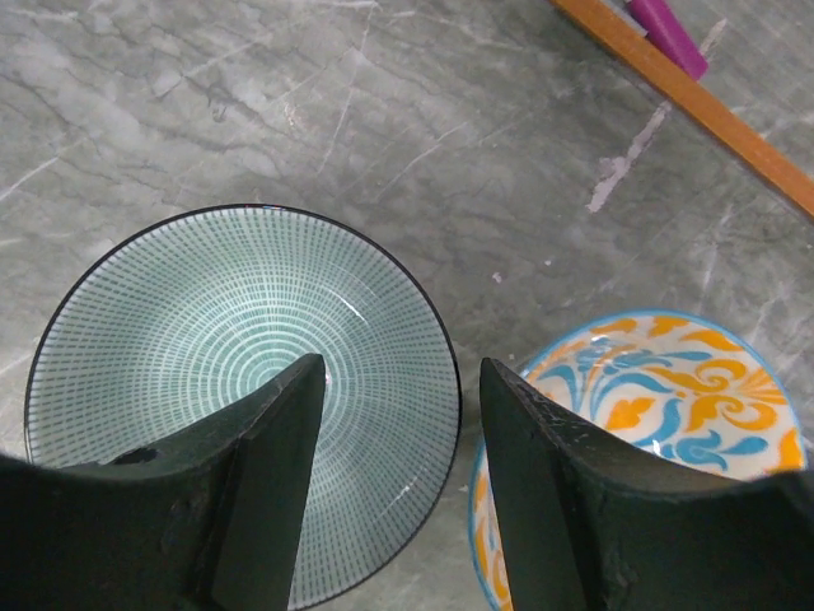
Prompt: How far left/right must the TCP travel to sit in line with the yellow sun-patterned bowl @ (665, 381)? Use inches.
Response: right 4 in

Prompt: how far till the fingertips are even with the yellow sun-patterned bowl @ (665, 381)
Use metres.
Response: 0.02 m

